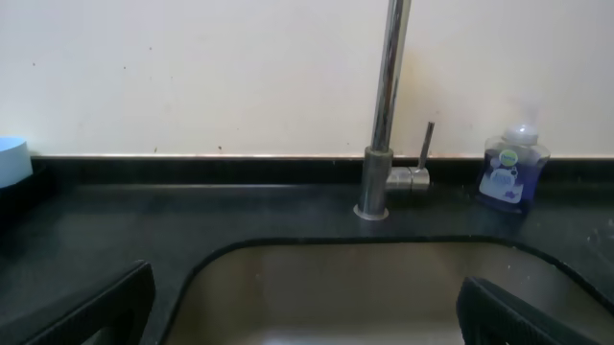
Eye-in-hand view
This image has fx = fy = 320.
Q1. Is the soap bottle at (x=514, y=172) within a radius of 20 cm around the gripper fingertips? Yes or no?
A1. No.

Q2. Would you say the faucet at (x=385, y=114) is less than 20 cm from the gripper's fingertips? Yes or no?
A2. No.

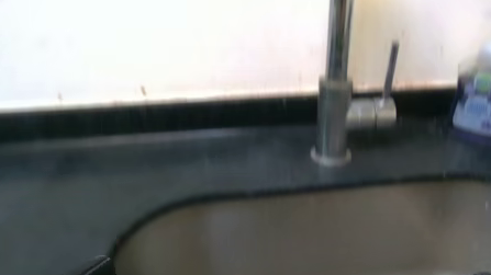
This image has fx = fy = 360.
Q3. Is the blue soap bottle at (x=490, y=96) within a radius of 90 cm around the gripper fingertips? Yes or no?
A3. Yes.

Q4. Would you say the faucet at (x=337, y=57) is less than 70 cm from the gripper's fingertips? Yes or no?
A4. Yes.

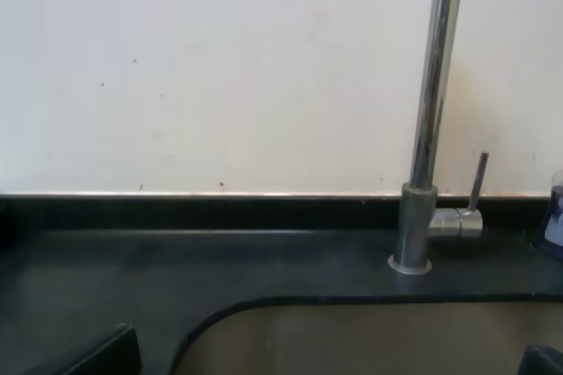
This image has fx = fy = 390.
Q5. Is the faucet at (x=428, y=131) within a radius of 10 cm around the gripper fingertips? Yes or no?
A5. No.

